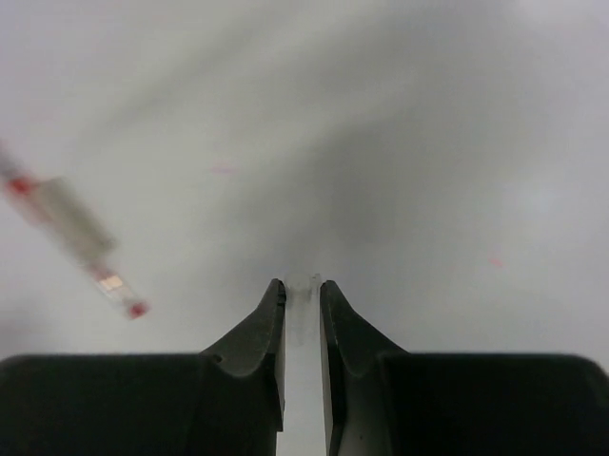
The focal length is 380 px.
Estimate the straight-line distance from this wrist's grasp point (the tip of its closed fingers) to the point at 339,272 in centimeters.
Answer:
3.5

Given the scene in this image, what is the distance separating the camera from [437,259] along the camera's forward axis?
0.528 ft

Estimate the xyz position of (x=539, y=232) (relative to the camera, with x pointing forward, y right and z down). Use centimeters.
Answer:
(14.2, 8.8, 0.1)

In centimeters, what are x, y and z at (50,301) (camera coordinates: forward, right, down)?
(27.3, -19.0, 5.2)

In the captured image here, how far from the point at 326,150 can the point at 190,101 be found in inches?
2.49

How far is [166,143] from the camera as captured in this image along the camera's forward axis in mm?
175

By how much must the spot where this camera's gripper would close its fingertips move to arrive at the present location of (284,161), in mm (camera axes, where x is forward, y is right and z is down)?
(12, -9, -53)

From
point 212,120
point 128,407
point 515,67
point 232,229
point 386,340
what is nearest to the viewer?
point 128,407

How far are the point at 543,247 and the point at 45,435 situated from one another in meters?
0.161

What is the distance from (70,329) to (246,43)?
258 millimetres

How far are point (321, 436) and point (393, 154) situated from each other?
199 mm

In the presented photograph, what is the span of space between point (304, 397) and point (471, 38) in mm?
210

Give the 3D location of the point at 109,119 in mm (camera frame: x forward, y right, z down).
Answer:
(178, -96, -54)

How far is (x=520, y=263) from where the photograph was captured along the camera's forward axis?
5.91 inches

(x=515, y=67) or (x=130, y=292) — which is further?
(x=130, y=292)

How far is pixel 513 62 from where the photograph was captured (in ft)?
0.391

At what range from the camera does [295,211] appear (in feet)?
0.561

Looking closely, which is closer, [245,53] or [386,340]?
[386,340]

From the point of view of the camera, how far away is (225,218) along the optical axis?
7.29 inches

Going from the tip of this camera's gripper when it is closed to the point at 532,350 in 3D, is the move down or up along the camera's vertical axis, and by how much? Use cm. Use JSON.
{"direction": "down", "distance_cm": 3.1}

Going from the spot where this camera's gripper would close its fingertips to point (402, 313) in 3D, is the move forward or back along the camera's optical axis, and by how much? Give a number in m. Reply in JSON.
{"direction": "forward", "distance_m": 0.031}

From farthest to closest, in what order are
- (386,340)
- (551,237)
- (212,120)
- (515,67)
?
(212,120) → (551,237) → (515,67) → (386,340)

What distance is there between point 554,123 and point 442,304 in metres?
0.087

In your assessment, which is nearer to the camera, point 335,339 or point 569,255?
point 335,339

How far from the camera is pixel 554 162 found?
12.9 cm

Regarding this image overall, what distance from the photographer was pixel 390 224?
160 mm

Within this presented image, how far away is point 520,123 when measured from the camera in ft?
0.416
